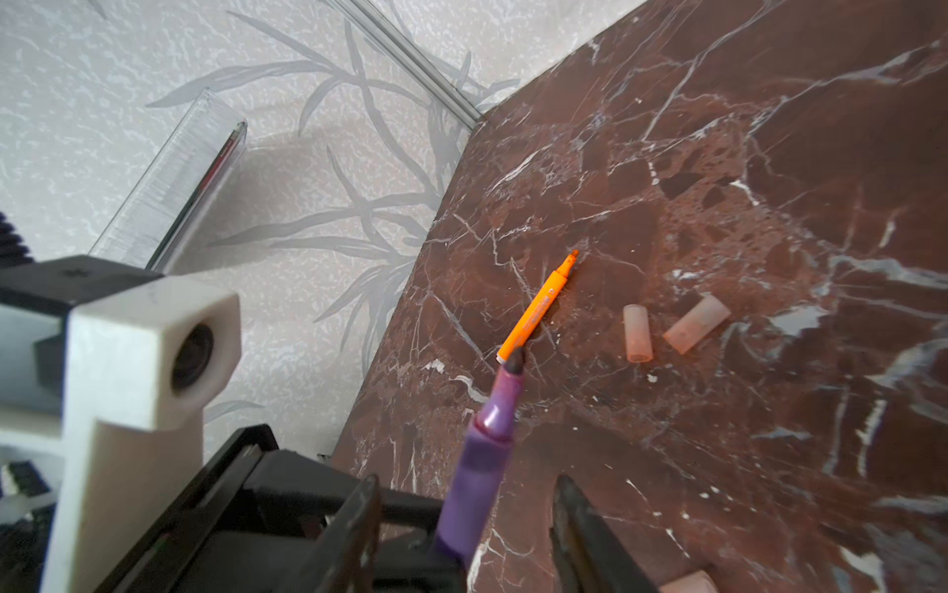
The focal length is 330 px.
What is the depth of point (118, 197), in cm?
47.8
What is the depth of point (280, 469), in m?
0.127
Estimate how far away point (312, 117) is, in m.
0.600
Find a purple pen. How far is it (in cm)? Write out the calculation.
Pixel: (489, 441)
Endpoints: (462, 448), (506, 463)
Size in pixels = √((506 − 462)² + (463 − 448)²) = 46 px
Real size ≈ 1.4 cm
Distance = focal length × real size ÷ size in pixels = 330 × 1.4 ÷ 46 = 10.0 cm
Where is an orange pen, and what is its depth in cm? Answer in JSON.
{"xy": [554, 282], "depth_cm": 31.2}
